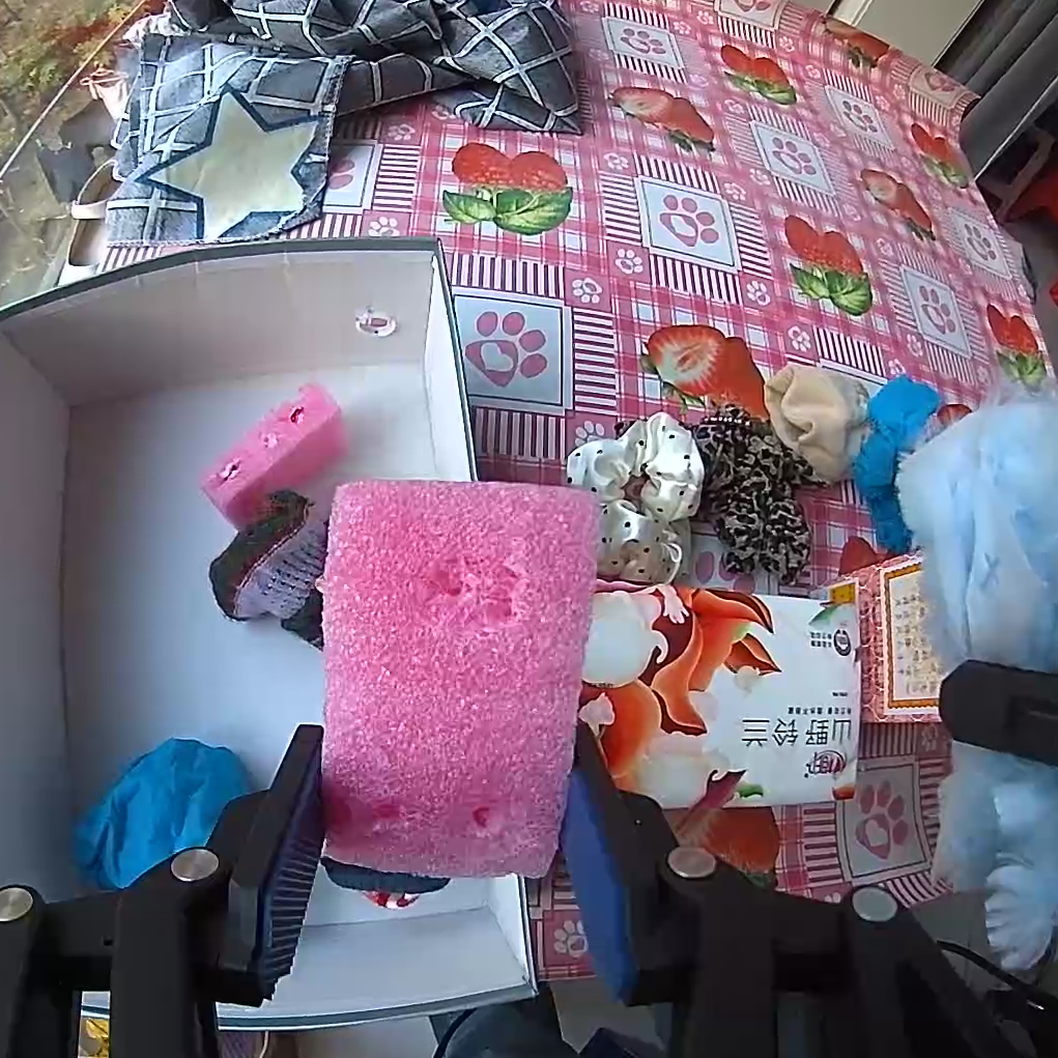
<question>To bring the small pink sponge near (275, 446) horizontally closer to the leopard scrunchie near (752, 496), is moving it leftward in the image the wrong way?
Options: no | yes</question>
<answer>yes</answer>
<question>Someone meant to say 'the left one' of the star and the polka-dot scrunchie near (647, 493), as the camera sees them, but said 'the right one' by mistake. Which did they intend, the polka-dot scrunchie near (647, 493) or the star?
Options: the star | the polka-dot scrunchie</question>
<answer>the star</answer>
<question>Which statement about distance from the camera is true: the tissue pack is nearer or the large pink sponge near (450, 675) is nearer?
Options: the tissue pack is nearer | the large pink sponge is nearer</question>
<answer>the large pink sponge is nearer</answer>
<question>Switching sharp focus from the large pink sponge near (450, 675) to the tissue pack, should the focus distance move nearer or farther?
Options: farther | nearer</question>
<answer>farther</answer>
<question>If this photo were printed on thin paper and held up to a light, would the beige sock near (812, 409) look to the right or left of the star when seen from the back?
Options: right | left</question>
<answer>left</answer>
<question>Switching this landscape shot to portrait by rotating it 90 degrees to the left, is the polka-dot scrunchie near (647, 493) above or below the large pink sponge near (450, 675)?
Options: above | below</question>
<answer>above</answer>
